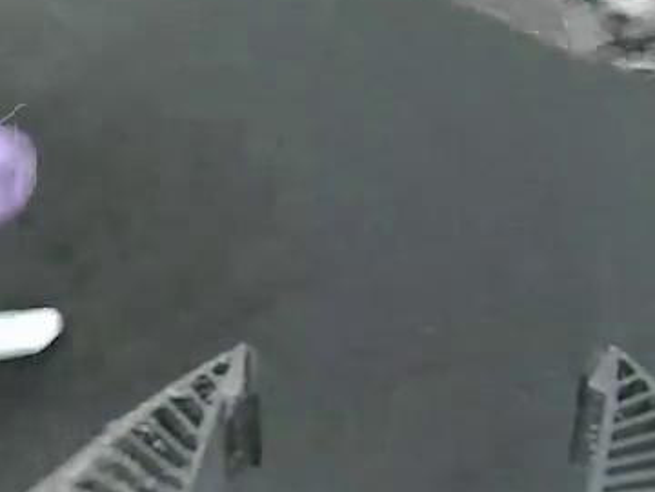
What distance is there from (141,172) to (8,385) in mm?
98

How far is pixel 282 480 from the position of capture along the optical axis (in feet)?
0.93

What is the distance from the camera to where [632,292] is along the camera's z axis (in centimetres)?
35.1

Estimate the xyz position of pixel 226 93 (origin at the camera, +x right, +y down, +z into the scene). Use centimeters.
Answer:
(-4.5, -6.7, 36.1)

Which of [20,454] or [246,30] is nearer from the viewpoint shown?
[20,454]

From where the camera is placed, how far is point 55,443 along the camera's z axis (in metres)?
0.27

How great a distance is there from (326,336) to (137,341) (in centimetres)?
7.0

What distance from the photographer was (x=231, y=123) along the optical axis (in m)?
0.35

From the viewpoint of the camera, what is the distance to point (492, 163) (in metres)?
0.37

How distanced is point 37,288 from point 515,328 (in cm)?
18.4

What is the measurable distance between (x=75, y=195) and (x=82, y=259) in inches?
1.10

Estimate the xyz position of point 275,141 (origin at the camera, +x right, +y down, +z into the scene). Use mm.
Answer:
(-22, -45, 355)

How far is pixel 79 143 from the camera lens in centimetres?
33.1

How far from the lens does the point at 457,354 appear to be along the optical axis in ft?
1.05

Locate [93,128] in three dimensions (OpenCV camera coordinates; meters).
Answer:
(-0.096, -0.048, 0.336)

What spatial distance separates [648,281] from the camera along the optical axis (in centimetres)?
35.6

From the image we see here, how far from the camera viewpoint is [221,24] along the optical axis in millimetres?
381

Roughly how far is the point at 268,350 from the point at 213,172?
0.08 metres
